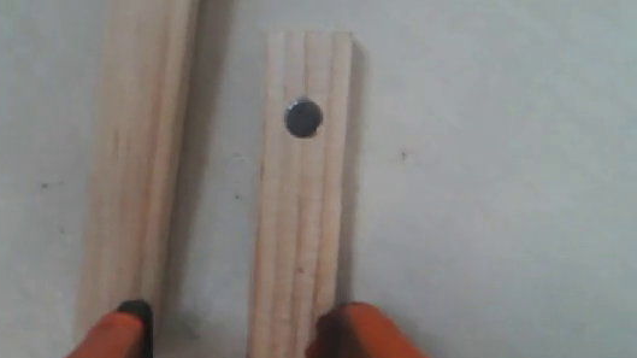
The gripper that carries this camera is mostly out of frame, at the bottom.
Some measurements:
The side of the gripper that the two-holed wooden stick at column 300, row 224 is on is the right.
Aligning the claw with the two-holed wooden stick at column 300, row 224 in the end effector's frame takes 1.1 cm to the right and 2.3 cm up.
